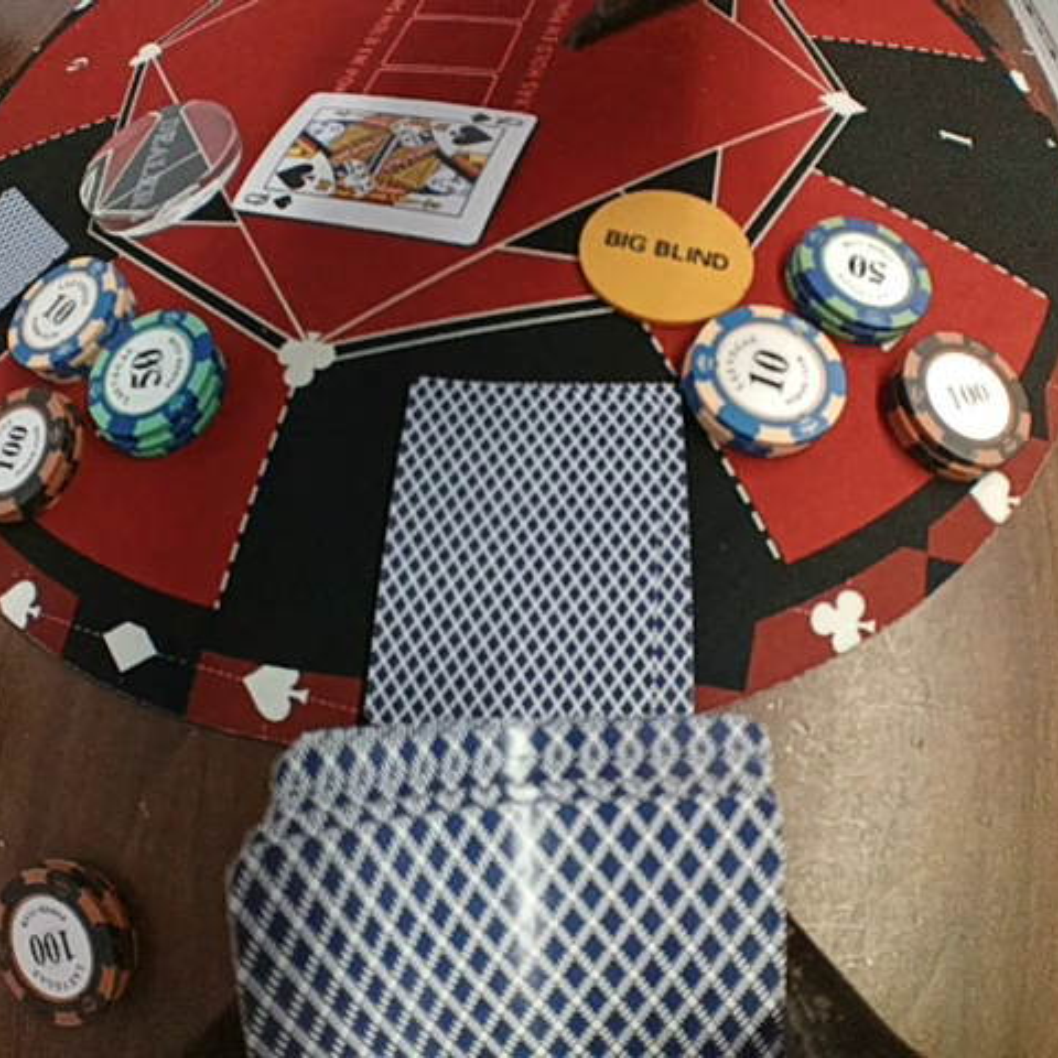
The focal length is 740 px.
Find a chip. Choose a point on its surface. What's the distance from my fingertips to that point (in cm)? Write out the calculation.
Where the fingertips would meet: pixel (550, 935), depth ~ 9.3 cm
Chip: pixel (765, 375), depth ~ 17.2 cm
Ahead = object depth - fingertip depth = 17.2 - 9.3 = 7.9 cm
Right of the fingertips ~ 5.3 cm
Down from the fingertips ~ -9.5 cm
Straight-line distance = sqrt(ahead**2 + right**2 + down**2) = sqrt(7.9**2 + 5.3**2 + (-9.5)**2) = 13.4 cm
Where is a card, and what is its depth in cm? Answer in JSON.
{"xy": [402, 166], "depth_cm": 21.0}
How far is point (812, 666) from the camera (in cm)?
16.0
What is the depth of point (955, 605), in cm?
16.5
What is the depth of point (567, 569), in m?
0.17
